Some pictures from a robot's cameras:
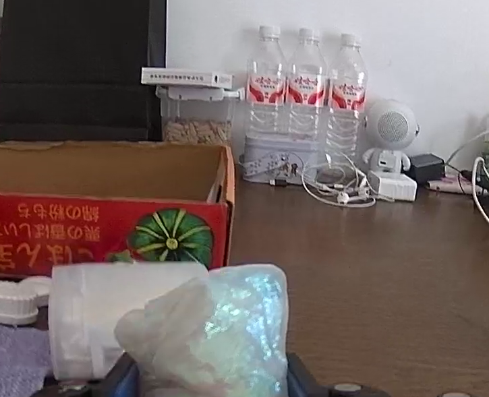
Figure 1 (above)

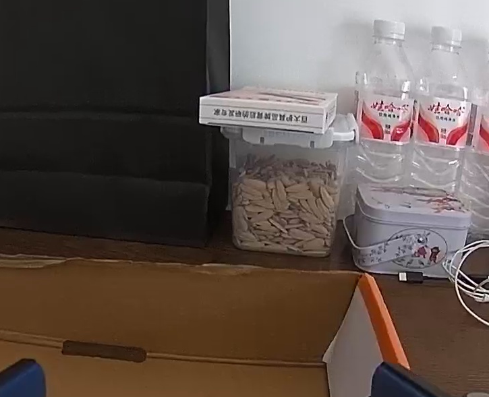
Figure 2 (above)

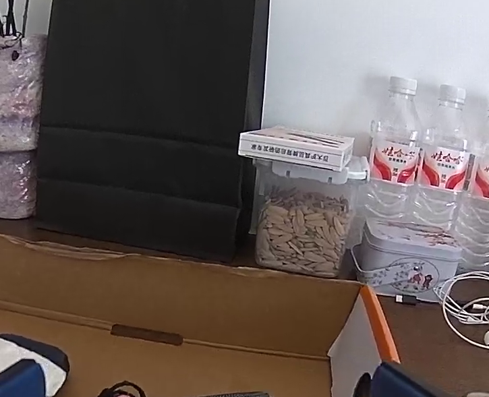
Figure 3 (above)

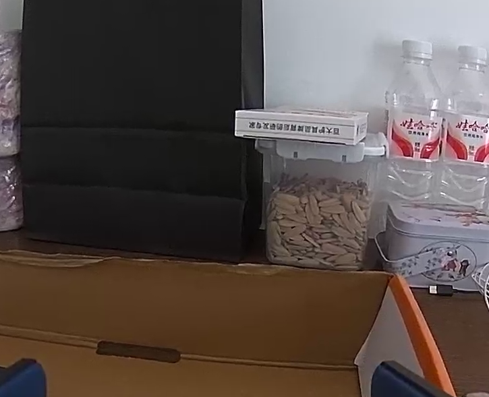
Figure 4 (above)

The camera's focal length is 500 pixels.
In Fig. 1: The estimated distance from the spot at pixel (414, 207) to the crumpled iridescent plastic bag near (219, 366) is 57.5 centimeters.
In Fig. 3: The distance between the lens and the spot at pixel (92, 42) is 53.4 centimeters.
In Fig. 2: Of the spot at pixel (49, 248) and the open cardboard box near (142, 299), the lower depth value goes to the open cardboard box near (142, 299).
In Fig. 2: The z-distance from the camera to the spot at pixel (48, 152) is 47.9 centimeters.
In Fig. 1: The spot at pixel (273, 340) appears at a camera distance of 12.2 centimeters.
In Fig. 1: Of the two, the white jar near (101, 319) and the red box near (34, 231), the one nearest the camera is the white jar.
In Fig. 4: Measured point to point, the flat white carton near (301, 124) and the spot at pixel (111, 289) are 19.4 centimeters apart.
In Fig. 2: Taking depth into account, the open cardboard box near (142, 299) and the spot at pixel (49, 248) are 22.0 centimeters apart.
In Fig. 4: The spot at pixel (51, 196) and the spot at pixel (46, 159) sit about 4.2 centimeters from each other.
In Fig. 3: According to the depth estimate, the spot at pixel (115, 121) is 54.7 centimeters from the camera.
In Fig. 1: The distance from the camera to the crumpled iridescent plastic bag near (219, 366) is 11.4 centimeters.
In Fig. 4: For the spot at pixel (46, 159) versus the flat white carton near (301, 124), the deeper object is the spot at pixel (46, 159).
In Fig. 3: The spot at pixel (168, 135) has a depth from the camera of 53.7 centimeters.
